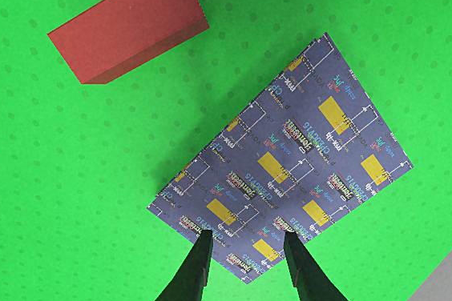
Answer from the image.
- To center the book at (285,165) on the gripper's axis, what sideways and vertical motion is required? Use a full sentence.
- To point right at the book at (285,165), I need to shift 0.029 meters right and 0.035 meters up.
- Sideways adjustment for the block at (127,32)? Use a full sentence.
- The left-right offset of the block at (127,32) with respect to the end effector is 0.066 meters left.
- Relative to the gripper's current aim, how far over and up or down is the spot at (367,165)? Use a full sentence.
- To point right at the spot at (367,165), I need to shift 0.090 meters right and 0.034 meters up.
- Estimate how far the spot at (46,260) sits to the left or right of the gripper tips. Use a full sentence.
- The off-center distance of the spot at (46,260) from the gripper centerline is 0.196 meters left.
